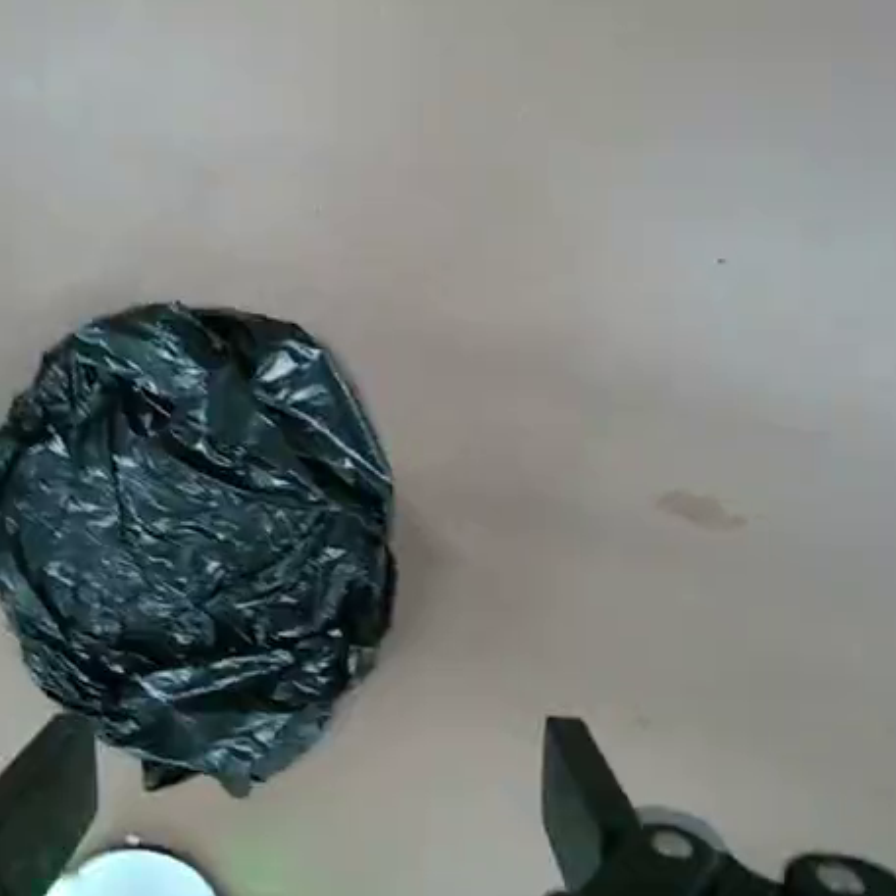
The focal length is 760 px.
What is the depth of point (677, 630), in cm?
65.0
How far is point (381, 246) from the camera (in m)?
0.543
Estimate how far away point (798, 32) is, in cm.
50.2
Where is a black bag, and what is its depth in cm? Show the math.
Pixel: (175, 508)
Edges: (23, 395), (366, 671)
Apparent span = sqrt((366 - 23)**2 + (671 - 395)**2) = 440 px
True span ~ 33.0 cm
Depth = focal length * true span / apparent span = 760 * 33.0 / 440 = 57.0 cm
